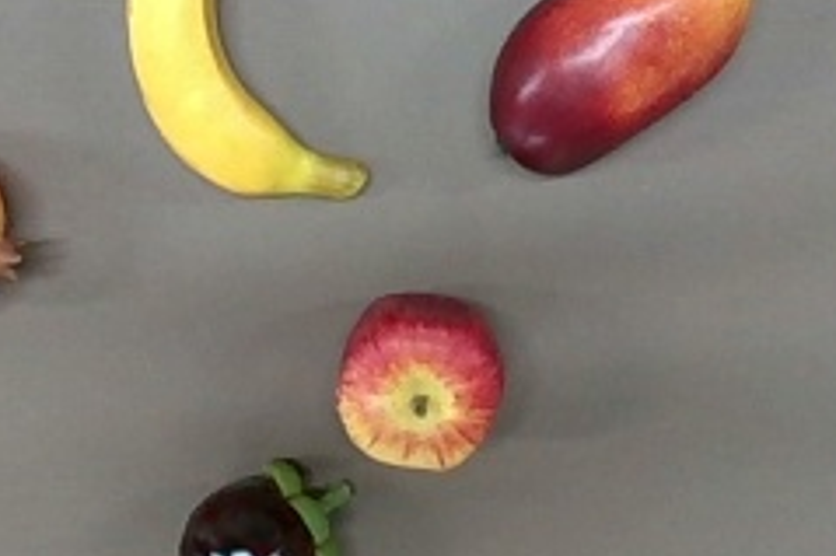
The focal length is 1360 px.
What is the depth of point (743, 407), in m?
0.582
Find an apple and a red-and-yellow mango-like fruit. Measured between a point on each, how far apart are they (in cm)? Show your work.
Apple: pixel (421, 372), depth ≈ 52.3 cm
Red-and-yellow mango-like fruit: pixel (645, 26), depth ≈ 50.3 cm
Difference in the image plane ≈ 15.5 cm
Depth difference = 52.3 - 50.3 = 2.0 cm
Total distance = √(difference in the image plane² + depth difference²) = √(15.5² + 2.0²) = 15.6 cm
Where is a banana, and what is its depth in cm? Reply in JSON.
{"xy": [201, 110], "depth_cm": 54.0}
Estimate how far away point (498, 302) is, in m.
0.580
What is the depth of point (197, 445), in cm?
59.7
